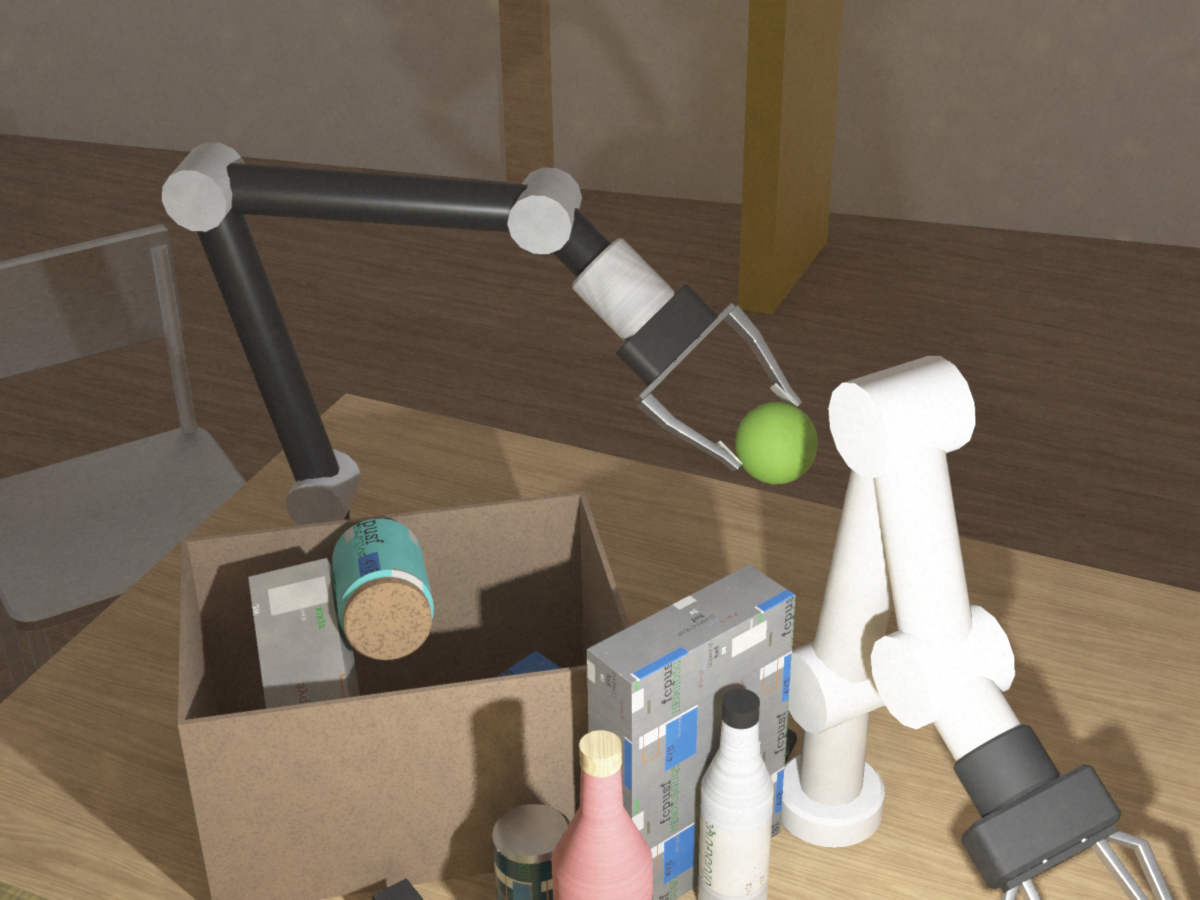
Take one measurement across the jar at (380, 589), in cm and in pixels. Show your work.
True span ~ 8.1 cm
Opposite edges: (336, 596), (428, 582)
Span in pixels = sqrt((428 - 336)**2 + (596 - 582)**2) = 93 px
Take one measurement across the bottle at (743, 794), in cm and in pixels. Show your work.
True span ~ 5.8 cm
Opposite edges: (701, 793), (772, 796)
Span in pixels = sqrt((772 - 701)**2 + (796 - 793)**2) = 71 px
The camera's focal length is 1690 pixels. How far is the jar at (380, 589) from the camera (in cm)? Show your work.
Depth = focal length * true span / span in pixels = 1690 * 8.1 / 93 = 147.2 cm
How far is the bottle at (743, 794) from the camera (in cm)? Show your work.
Depth = focal length * true span / span in pixels = 1690 * 5.8 / 71 = 138.1 cm
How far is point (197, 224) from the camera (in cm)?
158.8
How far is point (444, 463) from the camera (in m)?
2.071
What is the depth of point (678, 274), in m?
4.507
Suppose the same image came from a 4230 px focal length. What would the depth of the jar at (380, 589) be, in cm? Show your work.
Depth = focal length * true span / span in pixels = 4230 * 8.1 / 93 = 368.4 cm
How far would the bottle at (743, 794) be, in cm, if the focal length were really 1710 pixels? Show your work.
Depth = focal length * true span / span in pixels = 1710 * 5.8 / 71 = 139.7 cm
